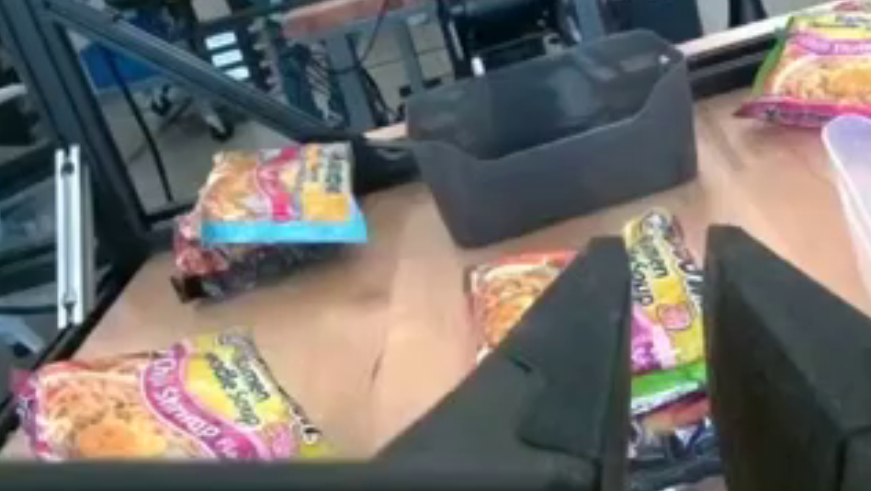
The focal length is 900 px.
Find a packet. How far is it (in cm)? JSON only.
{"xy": [188, 401], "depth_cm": 37.1}
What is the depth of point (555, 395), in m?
0.067
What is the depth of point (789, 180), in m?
0.574
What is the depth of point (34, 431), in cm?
35.8
